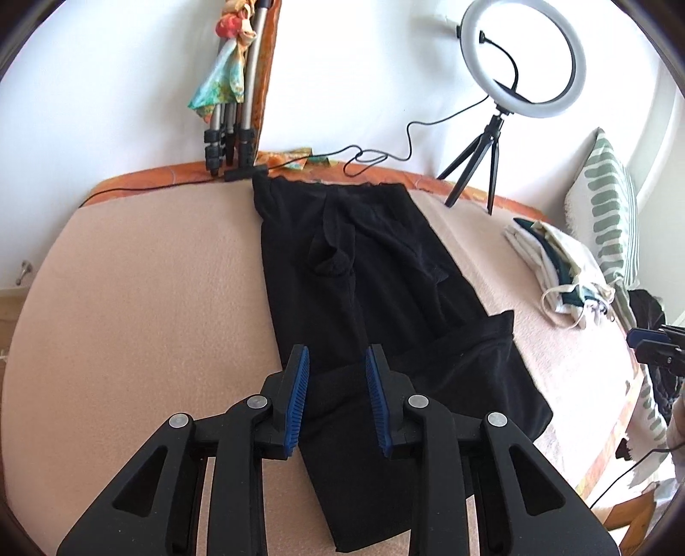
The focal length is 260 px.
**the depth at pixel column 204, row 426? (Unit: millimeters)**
about 68mm

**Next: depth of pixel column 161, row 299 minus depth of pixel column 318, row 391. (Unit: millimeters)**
about 28mm

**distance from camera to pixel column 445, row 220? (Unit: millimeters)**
about 396mm

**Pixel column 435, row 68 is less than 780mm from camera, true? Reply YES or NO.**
YES

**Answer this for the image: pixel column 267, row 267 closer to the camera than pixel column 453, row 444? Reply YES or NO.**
NO

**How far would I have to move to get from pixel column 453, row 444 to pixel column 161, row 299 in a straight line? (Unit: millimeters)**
about 248mm

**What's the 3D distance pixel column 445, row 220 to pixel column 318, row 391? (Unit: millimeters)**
about 341mm

